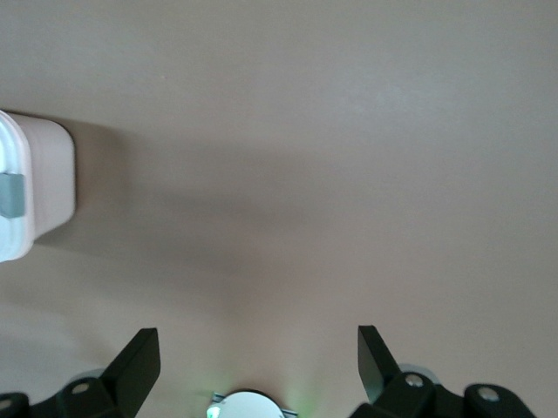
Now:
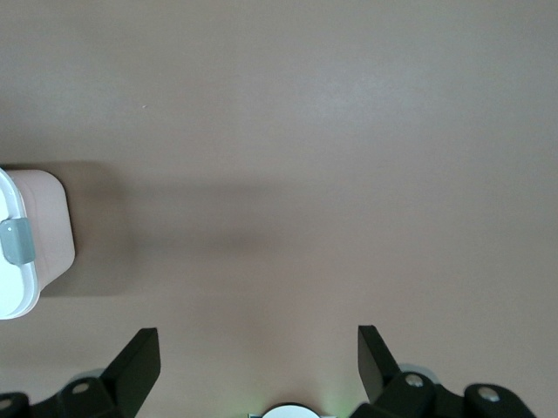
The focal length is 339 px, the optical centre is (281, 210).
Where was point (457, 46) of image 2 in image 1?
[491, 73]
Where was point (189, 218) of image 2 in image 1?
[189, 195]
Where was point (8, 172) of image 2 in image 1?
[15, 118]
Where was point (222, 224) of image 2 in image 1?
[220, 207]
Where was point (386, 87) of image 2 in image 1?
[409, 102]
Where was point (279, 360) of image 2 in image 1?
[251, 348]
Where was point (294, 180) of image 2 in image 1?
[298, 178]
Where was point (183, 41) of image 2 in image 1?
[213, 17]
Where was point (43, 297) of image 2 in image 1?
[37, 243]
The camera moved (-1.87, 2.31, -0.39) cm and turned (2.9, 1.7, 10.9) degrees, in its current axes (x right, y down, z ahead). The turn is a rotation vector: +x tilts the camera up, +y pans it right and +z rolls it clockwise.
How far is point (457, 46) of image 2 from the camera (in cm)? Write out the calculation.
Same point in image 1: (491, 73)
Lens distortion: small
With the camera's turn undone = (491, 73) rotated by (-2.9, -1.7, -10.9) degrees = (446, 60)
Shift in y = 60 - 46 = 14 px
Pixels from centre = 60 - 210 = -150 px
Depth = (focal length * move down - pixels from centre * move ahead) / shift = (339 * 2.31 - (-150) * (-0.39)) / 14 = (783.09 - 58.5) / 14 = 724.59 / 14 = 51.8 cm
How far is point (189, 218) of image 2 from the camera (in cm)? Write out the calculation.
Same point in image 1: (189, 195)
Lens distortion: small
With the camera's turn undone = (189, 195) rotated by (-2.9, -1.7, -10.9) degrees = (179, 231)
Shift in y = 231 - 218 = 13 px
Pixels from centre = 231 - 210 = 21 px
Depth = (focal length * move down - pixels from centre * move ahead) / shift = (339 * 2.31 - 21 * (-0.39)) / 13 = (783.09 - (-8.19)) / 13 = 791.28 / 13 = 60.9 cm
